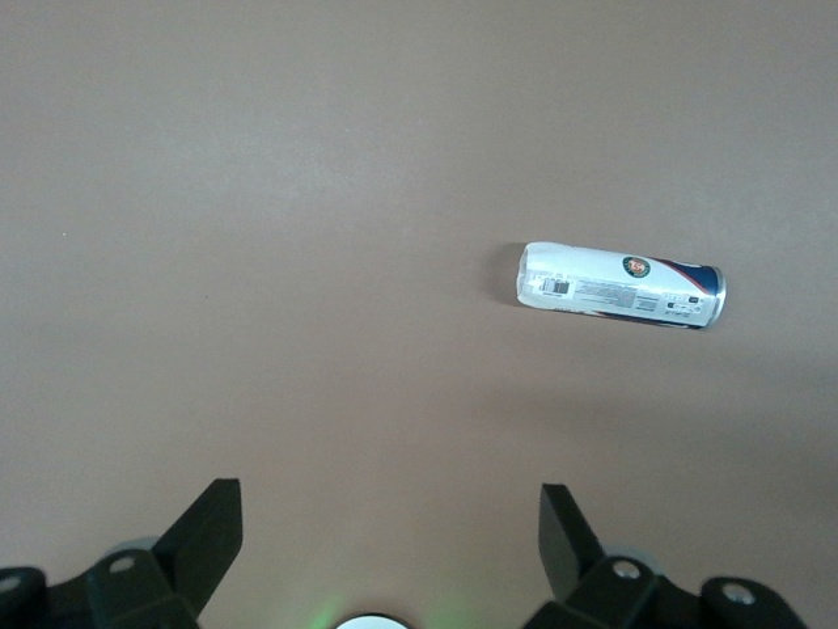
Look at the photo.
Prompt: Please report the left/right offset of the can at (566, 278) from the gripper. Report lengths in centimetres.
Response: right 16.4

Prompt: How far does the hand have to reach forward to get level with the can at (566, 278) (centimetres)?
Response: 39.0

